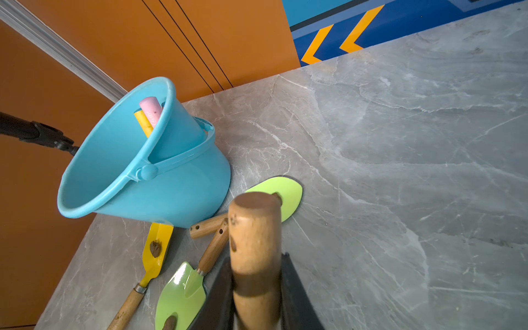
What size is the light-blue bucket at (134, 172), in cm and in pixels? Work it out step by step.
Actual size ≈ 22.8 cm
Edges: (95, 126), (190, 225)
Size in the image = √((190 - 95)² + (225 - 126)²) = 137 px
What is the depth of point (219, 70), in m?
0.502
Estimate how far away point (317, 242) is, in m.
0.243
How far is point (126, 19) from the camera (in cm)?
43.3
